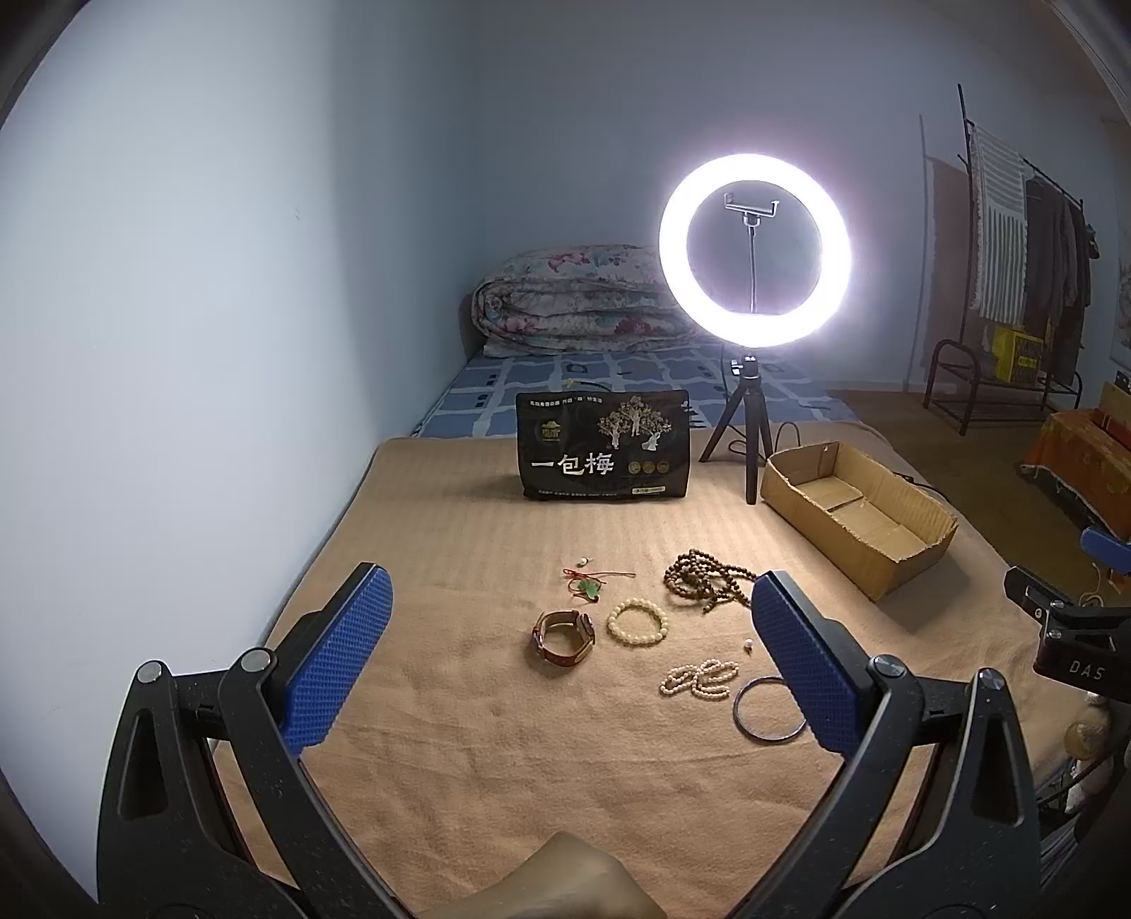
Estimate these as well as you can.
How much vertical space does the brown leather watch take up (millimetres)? 18
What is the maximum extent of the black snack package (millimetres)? 234
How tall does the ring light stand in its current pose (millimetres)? 455
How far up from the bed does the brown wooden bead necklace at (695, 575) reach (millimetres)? 20
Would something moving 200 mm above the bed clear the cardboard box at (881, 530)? yep
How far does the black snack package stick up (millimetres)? 133
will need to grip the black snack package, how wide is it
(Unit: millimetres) 146
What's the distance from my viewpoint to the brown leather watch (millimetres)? 395
